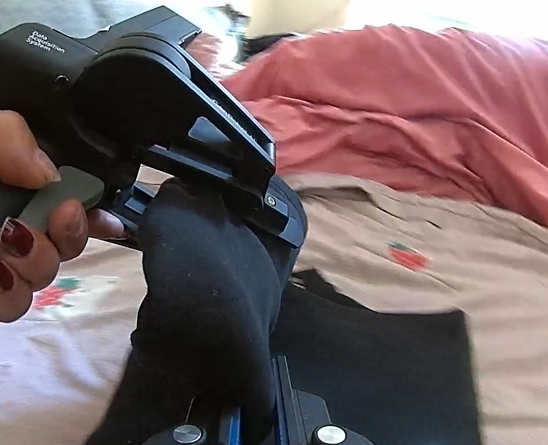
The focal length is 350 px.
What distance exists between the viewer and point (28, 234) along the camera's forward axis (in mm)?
90

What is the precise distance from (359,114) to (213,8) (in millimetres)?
1486

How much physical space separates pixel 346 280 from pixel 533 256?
0.299 m

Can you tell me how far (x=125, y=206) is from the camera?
0.164 metres

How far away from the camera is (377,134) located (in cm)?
57.0

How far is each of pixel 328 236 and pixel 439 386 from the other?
253mm

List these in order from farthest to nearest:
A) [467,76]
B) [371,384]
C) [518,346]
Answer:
[467,76] > [518,346] > [371,384]

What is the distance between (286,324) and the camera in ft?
0.916

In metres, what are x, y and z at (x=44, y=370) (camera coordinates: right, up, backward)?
(-0.187, -0.113, -0.218)

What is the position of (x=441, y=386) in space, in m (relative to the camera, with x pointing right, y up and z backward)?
(0.128, -0.117, -0.217)

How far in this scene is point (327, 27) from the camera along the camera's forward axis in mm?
2327

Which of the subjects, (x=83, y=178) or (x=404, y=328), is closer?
(x=83, y=178)

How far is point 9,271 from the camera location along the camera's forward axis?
0.283 feet

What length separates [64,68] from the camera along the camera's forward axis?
0.296 feet

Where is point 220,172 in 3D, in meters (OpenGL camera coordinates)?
(-0.022, 0.021, -0.143)

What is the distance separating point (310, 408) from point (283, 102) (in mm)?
617

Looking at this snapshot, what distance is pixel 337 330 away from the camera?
0.274 meters

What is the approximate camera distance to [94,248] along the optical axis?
1.295ft

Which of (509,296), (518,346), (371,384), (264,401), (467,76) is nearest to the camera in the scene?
(264,401)

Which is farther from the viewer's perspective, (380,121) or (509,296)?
(380,121)

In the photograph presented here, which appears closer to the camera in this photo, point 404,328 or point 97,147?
point 97,147

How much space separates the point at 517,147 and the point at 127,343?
0.627m

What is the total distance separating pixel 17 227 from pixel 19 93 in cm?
4.5
